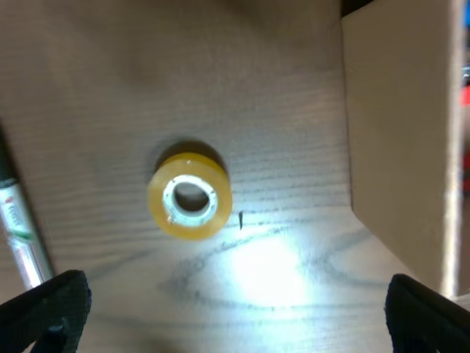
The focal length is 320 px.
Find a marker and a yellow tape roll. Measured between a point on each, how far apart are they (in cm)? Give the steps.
Marker: at (4, 190), depth ≈ 20.0 cm
Yellow tape roll: at (187, 168), depth ≈ 19.7 cm
Offset across the image ≈ 11.8 cm
Depth offset = 20.0 - 19.7 = 0.3 cm
Straight-line distance = √(offset across the image² + depth offset²) = √(11.8² + 0.3²) = 11.8 cm
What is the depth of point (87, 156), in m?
0.21
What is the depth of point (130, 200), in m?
0.22
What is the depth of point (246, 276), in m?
0.24
